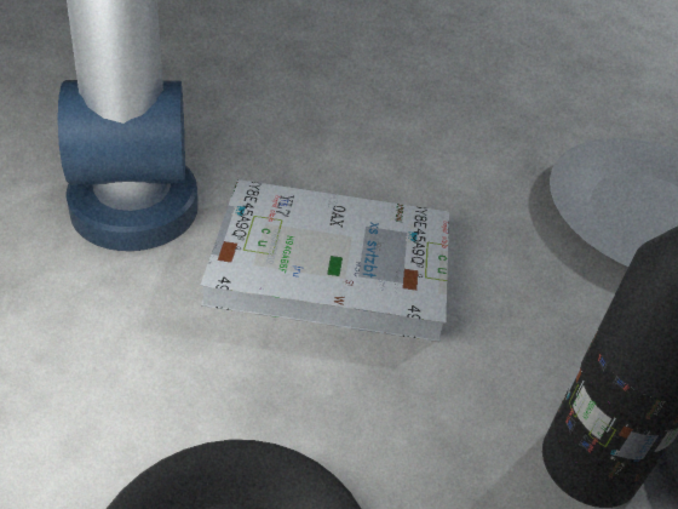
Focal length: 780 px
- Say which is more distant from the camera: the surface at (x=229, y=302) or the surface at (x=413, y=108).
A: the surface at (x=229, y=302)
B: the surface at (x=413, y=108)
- B: the surface at (x=413, y=108)
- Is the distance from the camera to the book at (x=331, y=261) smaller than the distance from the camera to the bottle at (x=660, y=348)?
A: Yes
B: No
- B: No
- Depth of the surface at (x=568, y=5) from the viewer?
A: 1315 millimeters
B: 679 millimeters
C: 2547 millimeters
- A: 1315 millimeters
